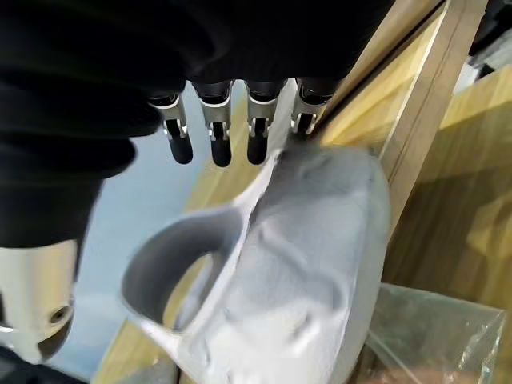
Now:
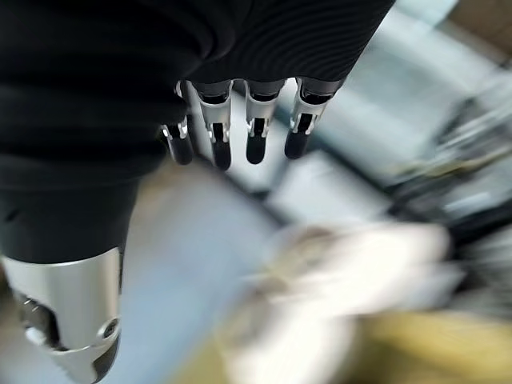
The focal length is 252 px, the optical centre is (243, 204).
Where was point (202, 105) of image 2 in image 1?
on the gripper
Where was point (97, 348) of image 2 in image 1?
on the gripper
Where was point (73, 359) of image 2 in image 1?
on the gripper
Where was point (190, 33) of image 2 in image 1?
on the gripper
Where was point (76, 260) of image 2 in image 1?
on the gripper
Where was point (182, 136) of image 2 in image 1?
on the gripper
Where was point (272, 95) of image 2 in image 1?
on the gripper
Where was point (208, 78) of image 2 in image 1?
on the gripper
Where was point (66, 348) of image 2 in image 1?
on the gripper
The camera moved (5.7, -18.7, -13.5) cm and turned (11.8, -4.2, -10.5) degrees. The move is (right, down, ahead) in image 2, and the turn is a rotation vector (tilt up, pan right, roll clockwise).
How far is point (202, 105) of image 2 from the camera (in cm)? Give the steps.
Match in image 1: it moves with the camera, so can't triangulate
Depth by eye ≈ 14.6 cm
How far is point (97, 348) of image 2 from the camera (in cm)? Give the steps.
Match in image 1: it moves with the camera, so can't triangulate
Depth by eye ≈ 8.1 cm
